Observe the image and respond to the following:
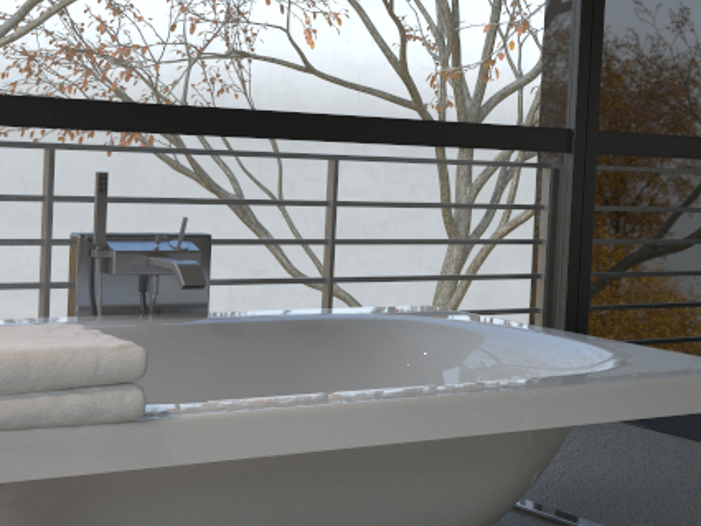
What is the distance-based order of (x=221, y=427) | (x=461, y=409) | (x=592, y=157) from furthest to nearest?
(x=592, y=157) > (x=461, y=409) > (x=221, y=427)

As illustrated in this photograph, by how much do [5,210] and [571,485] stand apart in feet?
8.33

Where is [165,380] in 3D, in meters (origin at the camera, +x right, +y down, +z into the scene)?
(-0.47, 0.30, 3.73)

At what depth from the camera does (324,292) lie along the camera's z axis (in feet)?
27.3

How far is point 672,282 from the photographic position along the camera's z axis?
205 inches

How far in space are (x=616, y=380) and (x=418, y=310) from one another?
1232 mm

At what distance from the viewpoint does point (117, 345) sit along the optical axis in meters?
2.42

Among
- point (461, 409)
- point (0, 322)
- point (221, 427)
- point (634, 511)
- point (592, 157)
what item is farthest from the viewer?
point (592, 157)

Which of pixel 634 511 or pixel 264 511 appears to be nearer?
pixel 264 511

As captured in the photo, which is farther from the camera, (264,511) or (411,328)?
(411,328)

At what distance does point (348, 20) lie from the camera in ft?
21.9

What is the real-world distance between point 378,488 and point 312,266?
3547 mm

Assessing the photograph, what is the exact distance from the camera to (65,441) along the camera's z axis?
94.0 inches

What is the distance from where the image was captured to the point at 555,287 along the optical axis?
380 inches

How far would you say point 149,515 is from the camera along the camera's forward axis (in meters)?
2.81

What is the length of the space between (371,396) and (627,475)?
1964mm

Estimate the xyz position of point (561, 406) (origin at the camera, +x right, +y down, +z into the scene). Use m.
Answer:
(0.43, 0.29, 3.01)

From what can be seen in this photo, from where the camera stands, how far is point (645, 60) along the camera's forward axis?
5.30m

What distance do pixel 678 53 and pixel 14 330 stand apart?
3.26m

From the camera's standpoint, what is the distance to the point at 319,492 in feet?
9.82

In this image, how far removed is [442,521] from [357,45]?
3867 millimetres

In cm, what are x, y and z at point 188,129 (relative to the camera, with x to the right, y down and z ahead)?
(-51, -42, 461)
